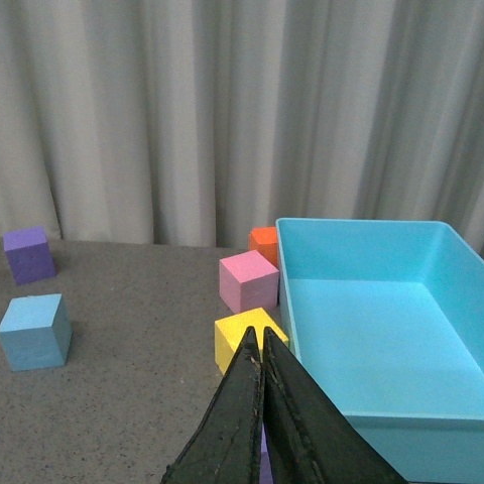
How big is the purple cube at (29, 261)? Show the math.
Real size ≈ 8.4 cm
Opposite edges: (21, 229), (35, 281)
Size in pixels = √((35 - 21)² + (281 - 229)²) = 54 px
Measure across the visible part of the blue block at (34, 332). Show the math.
Real size ≈ 8.2 cm
Opposite edges: (30, 296), (38, 367)
Size in pixels = √((38 - 30)² + (367 - 296)²) = 71 px
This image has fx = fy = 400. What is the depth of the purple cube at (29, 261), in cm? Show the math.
Depth = focal length · real size / size in pixels = 400 · 8.4 / 54 = 62.2 cm
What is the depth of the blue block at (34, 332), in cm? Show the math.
Depth = focal length · real size / size in pixels = 400 · 8.2 / 71 = 46.2 cm
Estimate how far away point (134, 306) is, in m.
0.564
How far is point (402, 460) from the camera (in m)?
0.327
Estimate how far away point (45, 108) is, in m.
0.630
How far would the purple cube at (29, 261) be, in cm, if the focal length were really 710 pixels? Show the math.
Depth = focal length · real size / size in pixels = 710 · 8.4 / 54 = 110.4 cm
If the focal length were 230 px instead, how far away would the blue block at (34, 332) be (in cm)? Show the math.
Depth = focal length · real size / size in pixels = 230 · 8.2 / 71 = 26.6 cm
